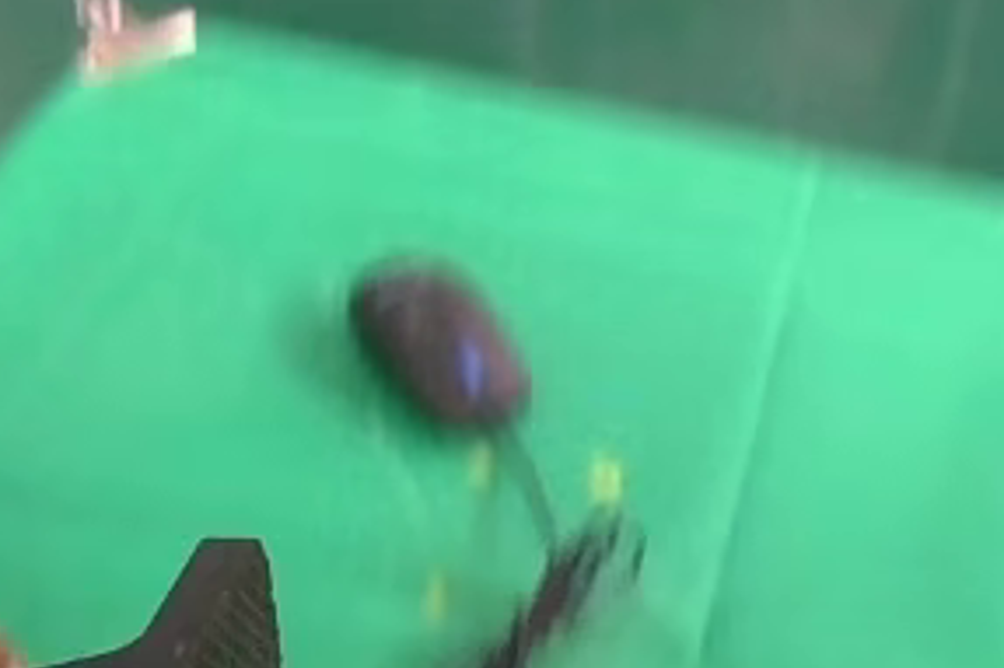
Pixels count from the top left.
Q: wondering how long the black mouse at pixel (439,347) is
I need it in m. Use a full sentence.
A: The longest side of the black mouse at pixel (439,347) is approximately 0.089 m.
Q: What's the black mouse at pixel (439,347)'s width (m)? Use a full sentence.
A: For the black mouse at pixel (439,347), the width is 0.050 m.
